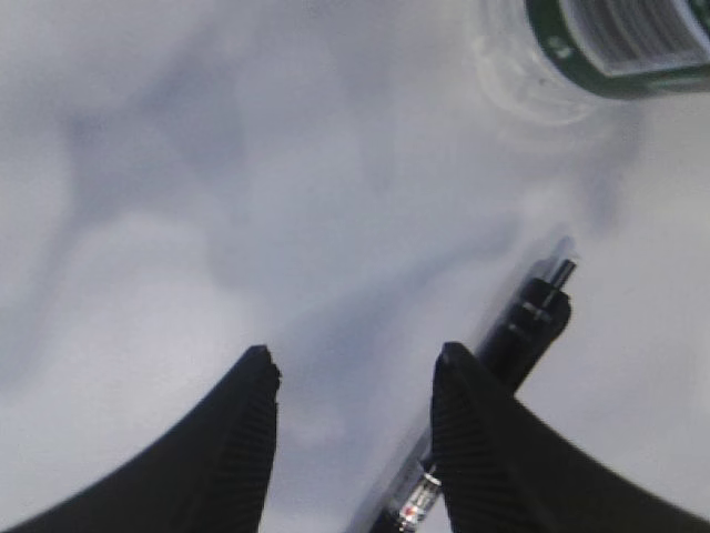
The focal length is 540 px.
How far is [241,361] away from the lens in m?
0.108

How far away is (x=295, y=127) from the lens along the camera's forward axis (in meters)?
0.149

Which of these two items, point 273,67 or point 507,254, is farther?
point 507,254

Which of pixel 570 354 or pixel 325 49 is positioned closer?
pixel 325 49

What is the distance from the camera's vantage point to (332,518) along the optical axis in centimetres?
17.4

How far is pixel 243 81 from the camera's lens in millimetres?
145

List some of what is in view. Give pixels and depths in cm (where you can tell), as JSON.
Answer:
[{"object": "water bottle", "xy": [599, 50]}, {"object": "pen", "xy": [505, 368], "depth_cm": 16.5}]

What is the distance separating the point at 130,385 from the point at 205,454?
0.090m

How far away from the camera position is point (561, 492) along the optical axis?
67 millimetres

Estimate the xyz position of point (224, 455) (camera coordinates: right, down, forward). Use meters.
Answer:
(-0.018, 0.029, 0.076)

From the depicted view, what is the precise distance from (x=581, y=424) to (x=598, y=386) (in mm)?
14

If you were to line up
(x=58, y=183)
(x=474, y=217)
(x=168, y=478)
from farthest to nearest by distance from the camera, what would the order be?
(x=474, y=217) > (x=58, y=183) > (x=168, y=478)

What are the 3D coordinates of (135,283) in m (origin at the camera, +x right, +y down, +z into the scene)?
(-0.061, 0.011, 0.150)

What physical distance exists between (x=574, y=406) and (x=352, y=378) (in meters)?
0.075

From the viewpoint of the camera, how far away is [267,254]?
155 millimetres

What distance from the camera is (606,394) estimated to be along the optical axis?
7.12 inches

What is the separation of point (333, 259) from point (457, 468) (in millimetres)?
74

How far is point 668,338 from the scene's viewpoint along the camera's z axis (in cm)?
18.0
